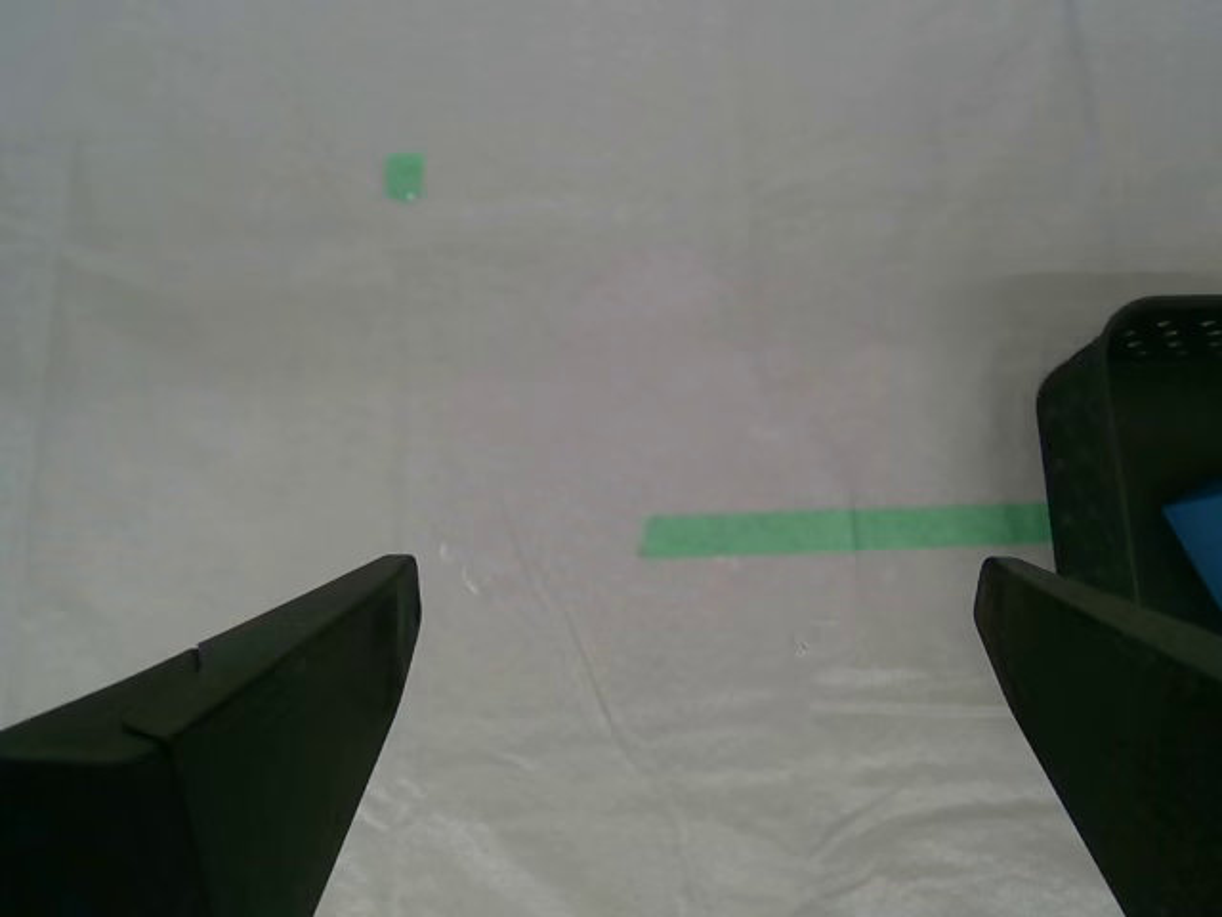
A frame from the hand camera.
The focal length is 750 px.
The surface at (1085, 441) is 1.4 inches above the table.
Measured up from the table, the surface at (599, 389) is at 0.0 inches.
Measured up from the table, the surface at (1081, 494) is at 1.1 inches.
